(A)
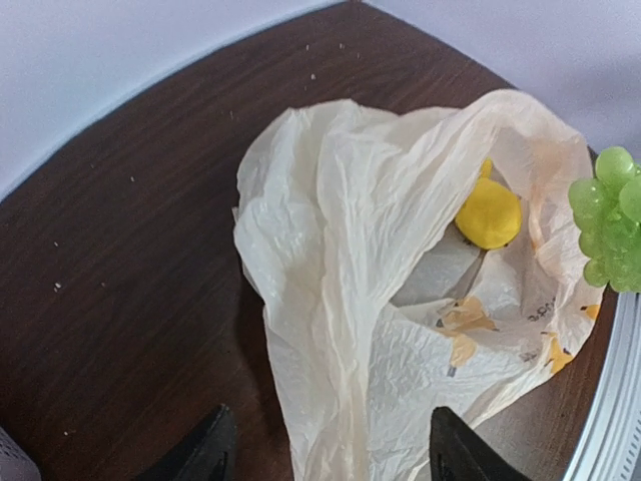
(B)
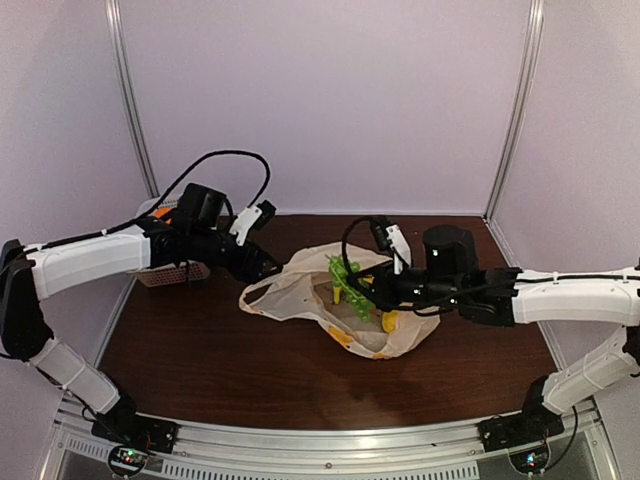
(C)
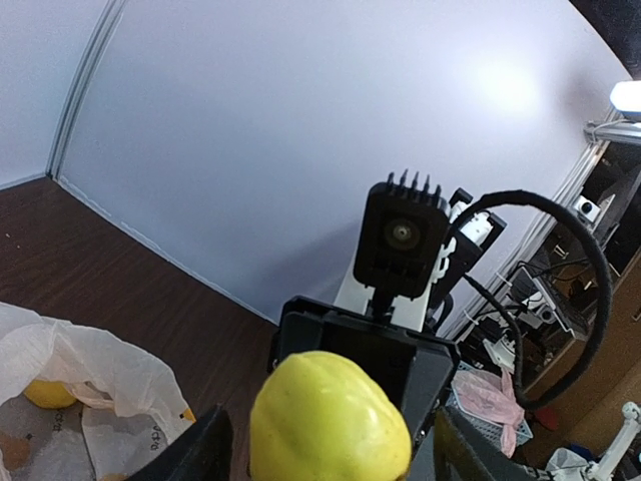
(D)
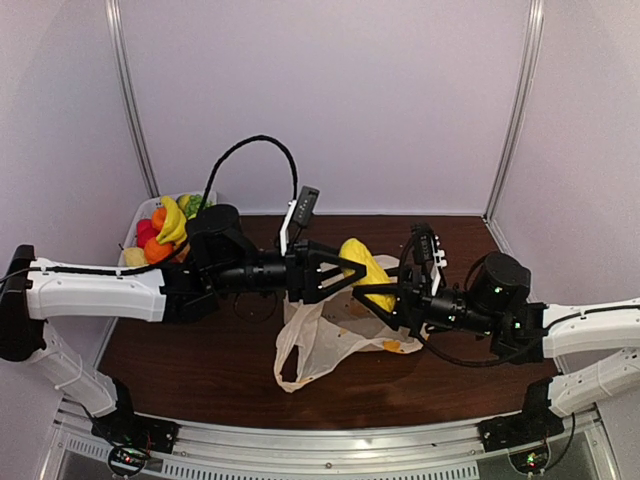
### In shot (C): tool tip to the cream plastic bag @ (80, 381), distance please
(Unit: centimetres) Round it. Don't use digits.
thirty centimetres

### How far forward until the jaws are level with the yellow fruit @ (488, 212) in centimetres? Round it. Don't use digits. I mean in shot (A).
twenty-three centimetres

